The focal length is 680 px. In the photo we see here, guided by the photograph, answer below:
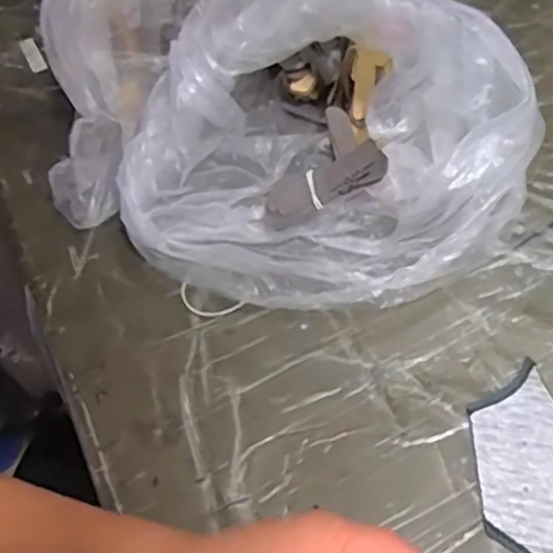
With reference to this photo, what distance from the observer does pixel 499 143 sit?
0.467 metres

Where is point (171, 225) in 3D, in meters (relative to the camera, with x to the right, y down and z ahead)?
(-0.079, -0.041, 0.537)

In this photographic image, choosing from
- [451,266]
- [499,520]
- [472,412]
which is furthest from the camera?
[451,266]

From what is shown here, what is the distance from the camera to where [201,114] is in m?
0.530

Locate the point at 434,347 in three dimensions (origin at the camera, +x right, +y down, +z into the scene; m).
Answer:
(0.110, 0.049, 0.462)

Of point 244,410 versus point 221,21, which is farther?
point 221,21

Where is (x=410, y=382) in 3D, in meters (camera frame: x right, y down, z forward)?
(0.090, 0.070, 0.449)

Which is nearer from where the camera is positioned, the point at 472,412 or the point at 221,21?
the point at 472,412

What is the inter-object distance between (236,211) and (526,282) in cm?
22.5

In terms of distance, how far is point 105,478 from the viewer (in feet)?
1.431

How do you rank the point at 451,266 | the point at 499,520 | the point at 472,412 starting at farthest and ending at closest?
the point at 451,266
the point at 472,412
the point at 499,520

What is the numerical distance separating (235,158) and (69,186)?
0.450 ft

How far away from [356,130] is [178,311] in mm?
206

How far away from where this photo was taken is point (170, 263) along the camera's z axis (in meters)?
0.508

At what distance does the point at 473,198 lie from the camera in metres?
0.475

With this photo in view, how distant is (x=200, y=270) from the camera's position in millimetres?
504

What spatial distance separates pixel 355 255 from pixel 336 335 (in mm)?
68

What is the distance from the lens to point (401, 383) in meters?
0.449

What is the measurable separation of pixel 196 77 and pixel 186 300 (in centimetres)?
16.6

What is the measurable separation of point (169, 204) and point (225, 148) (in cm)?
6.5

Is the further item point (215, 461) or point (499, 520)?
point (215, 461)

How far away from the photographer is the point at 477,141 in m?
0.462

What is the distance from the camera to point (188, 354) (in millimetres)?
479
